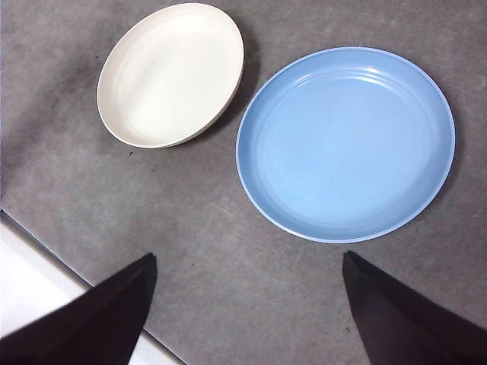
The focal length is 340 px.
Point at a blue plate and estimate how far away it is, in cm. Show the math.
Pixel: (345, 140)
Edges: (237, 145), (453, 145)
Apparent size = 453 - 237 = 216 px
Actual size ≈ 19.8 cm
Distance = focal length * actual size / apparent size = 340 * 19.8 / 216 = 31.2 cm
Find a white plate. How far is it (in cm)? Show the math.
Pixel: (170, 77)
Edges: (113, 134), (229, 17)
Apparent size = sqrt((229 - 113)^2 + (134 - 17)^2) = 165 px
Actual size ≈ 19.9 cm
Distance = focal length * actual size / apparent size = 340 * 19.9 / 165 = 41.0 cm
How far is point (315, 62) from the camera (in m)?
0.365
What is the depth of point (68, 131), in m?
0.480
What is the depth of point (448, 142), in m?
0.296
